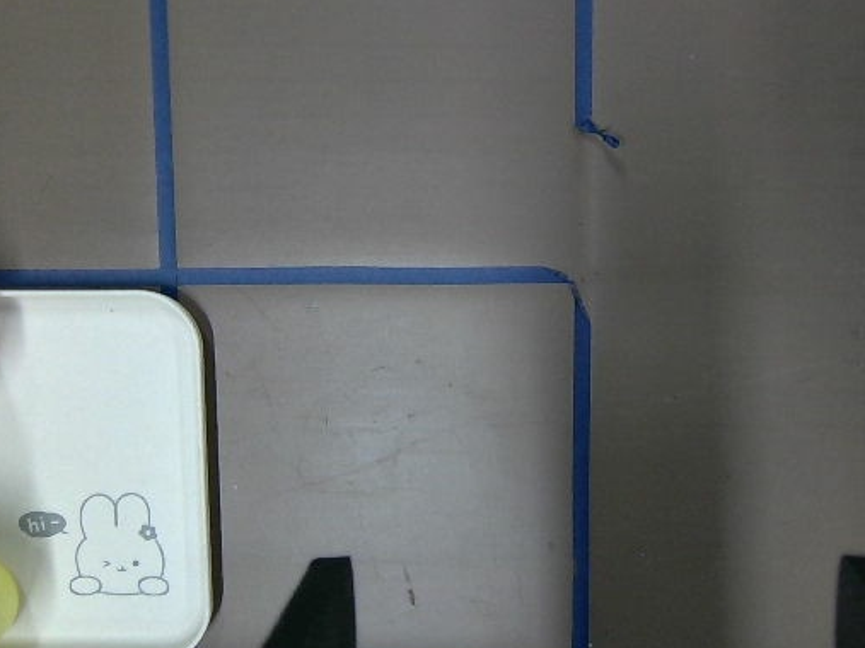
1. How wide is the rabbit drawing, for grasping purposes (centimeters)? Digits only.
4.9
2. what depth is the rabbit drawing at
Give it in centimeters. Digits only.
47.5
